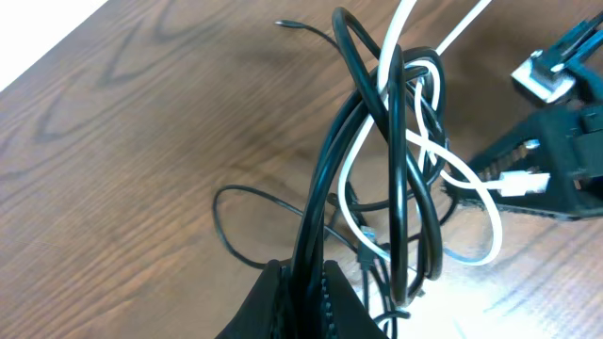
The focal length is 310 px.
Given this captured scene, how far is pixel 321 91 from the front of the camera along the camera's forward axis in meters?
0.365

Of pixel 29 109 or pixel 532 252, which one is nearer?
pixel 532 252

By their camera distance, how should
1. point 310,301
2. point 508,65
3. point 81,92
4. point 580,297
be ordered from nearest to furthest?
point 310,301, point 580,297, point 508,65, point 81,92

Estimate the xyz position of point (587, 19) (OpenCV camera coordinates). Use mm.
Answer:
(321, -171, 344)

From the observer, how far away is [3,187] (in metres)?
0.391

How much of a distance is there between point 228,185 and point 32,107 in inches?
11.90

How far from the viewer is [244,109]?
0.373 metres

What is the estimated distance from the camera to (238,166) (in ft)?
1.181

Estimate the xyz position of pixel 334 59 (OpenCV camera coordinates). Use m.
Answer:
(0.038, -0.134, 0.371)

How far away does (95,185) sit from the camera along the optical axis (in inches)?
14.83

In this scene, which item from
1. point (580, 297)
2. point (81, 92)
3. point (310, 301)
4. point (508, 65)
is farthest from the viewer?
point (81, 92)

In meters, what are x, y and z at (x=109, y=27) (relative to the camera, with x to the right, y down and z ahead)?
(-0.269, -0.197, 0.419)

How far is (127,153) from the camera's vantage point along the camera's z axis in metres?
0.380

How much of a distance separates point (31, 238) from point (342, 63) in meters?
0.438

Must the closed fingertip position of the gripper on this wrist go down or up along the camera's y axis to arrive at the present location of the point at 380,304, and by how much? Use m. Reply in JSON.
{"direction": "down", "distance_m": 0.105}

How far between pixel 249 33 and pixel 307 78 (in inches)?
3.98

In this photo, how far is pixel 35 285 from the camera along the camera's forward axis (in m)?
0.361

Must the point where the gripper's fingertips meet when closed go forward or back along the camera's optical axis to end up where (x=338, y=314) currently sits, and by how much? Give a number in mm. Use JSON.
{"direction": "back", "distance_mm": 33}

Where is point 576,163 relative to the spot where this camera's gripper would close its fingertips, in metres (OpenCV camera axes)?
(0.159, -0.037, 0.080)

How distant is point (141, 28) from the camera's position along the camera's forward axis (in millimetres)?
413

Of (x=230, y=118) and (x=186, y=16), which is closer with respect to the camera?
(x=230, y=118)

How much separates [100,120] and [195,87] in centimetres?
13.3

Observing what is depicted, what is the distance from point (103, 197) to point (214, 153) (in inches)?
5.88

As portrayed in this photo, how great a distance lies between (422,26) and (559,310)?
0.334 m

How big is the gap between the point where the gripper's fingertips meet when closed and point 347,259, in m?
0.244

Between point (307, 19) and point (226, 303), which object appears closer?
point (226, 303)

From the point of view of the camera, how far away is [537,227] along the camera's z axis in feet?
1.021
